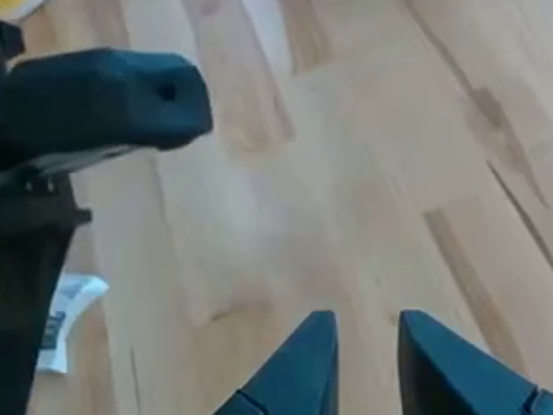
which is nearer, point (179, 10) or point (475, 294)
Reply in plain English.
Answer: Point (475, 294) is closer to the camera.
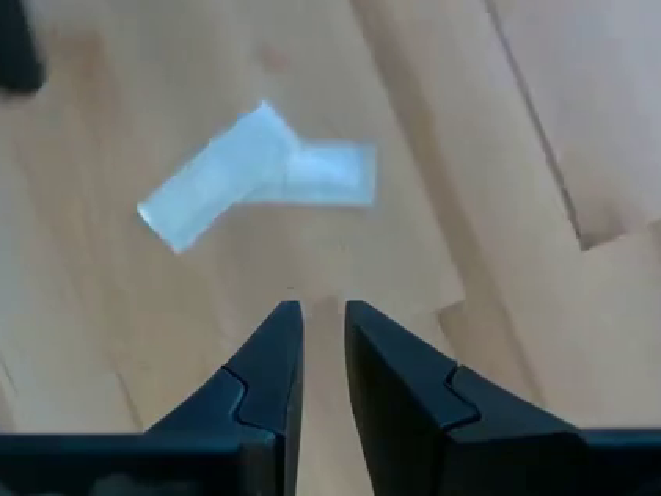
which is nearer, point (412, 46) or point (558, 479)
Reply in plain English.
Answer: Point (558, 479) is closer to the camera.
